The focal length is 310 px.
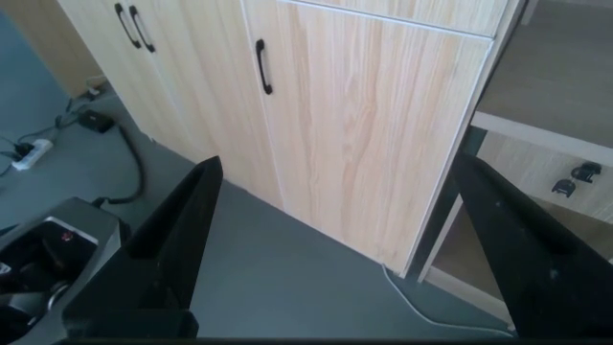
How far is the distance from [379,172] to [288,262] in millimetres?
483

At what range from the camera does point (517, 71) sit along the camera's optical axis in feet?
1.725

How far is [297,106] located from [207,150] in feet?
1.604

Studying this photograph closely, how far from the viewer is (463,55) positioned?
0.431 metres

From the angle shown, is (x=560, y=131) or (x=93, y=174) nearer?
(x=560, y=131)

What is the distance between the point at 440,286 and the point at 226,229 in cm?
70.5

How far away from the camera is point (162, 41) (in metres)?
0.766

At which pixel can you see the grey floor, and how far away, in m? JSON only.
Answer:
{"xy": [286, 278], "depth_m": 0.974}

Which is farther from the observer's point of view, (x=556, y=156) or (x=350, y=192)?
(x=350, y=192)

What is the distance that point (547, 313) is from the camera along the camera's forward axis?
7.9 centimetres

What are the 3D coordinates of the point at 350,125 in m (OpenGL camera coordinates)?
(0.085, 0.104, -0.623)

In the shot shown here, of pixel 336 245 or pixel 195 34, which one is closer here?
pixel 195 34

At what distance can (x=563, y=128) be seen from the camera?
442 millimetres

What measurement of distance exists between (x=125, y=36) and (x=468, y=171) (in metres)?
0.982

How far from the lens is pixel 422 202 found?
667 mm

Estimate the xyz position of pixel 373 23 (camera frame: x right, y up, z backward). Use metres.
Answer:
(0.098, 0.228, -0.463)

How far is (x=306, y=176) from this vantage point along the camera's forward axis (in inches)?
32.54

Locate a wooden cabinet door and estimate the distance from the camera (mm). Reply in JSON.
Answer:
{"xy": [373, 114], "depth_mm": 577}

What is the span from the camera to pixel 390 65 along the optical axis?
19.44 inches
